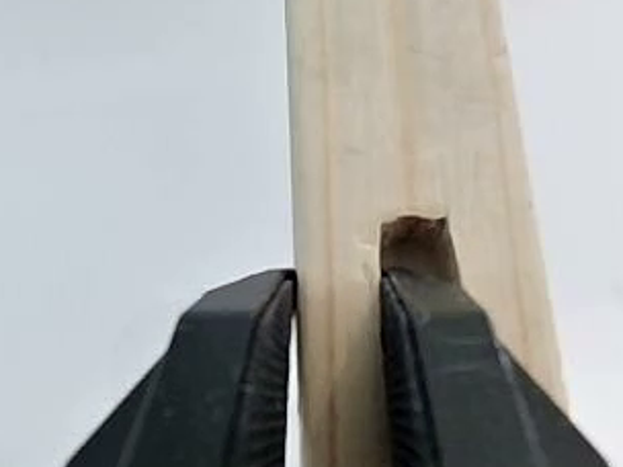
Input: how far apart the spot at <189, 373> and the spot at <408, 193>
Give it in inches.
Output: 2 in
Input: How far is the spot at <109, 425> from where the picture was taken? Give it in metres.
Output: 0.06 m
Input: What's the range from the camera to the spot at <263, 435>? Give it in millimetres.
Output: 69 mm
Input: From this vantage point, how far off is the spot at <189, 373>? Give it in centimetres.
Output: 7 cm
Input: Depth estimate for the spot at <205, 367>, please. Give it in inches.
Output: 3 in
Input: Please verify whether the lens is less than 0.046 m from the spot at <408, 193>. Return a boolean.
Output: false
